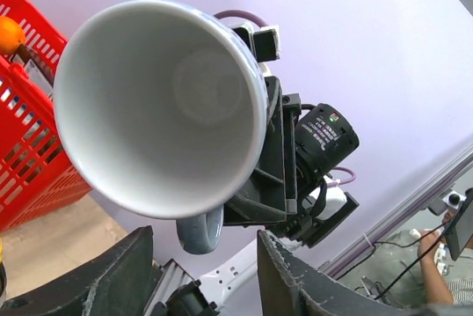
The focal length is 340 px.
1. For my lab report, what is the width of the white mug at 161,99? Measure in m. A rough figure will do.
0.07
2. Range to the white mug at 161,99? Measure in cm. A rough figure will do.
15
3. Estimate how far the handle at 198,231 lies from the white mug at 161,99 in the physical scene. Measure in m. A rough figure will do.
0.06
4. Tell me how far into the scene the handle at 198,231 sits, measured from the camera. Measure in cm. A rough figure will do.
14
